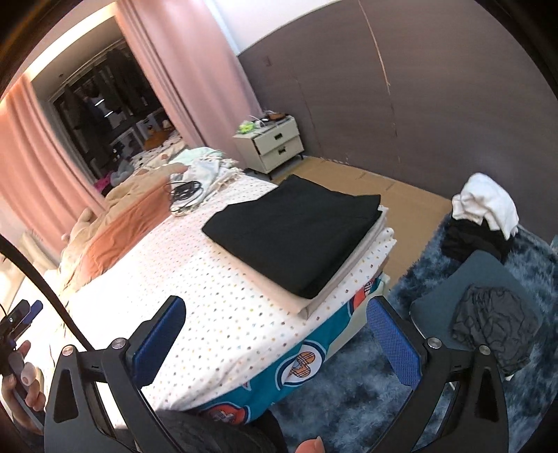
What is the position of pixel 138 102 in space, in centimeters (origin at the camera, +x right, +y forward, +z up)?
(-141.5, 157.8, 136.5)

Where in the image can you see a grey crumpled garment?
[495, 331]

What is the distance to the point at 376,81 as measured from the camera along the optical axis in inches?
35.24

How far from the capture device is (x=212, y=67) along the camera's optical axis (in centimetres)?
150.4

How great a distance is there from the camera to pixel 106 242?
893 millimetres

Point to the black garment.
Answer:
[296,230]

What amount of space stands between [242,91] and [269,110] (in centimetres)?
33.3

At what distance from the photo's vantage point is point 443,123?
0.752 m

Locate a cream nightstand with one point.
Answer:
[275, 146]

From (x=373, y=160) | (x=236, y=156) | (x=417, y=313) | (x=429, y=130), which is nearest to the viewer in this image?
(x=417, y=313)

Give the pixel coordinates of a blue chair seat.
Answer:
[453, 296]

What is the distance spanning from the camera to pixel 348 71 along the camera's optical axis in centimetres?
97.6

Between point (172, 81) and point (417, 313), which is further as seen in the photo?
point (172, 81)

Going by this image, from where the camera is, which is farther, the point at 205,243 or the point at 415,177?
the point at 415,177

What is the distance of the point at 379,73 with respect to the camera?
2.747 ft

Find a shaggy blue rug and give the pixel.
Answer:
[348,393]

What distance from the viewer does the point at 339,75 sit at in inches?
41.22

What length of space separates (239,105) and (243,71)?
39.6 centimetres

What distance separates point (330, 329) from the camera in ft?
1.575

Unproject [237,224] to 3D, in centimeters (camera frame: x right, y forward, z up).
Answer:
(-11.0, 60.6, 3.2)

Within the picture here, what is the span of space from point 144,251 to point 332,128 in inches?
57.27

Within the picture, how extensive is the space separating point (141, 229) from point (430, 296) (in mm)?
1313
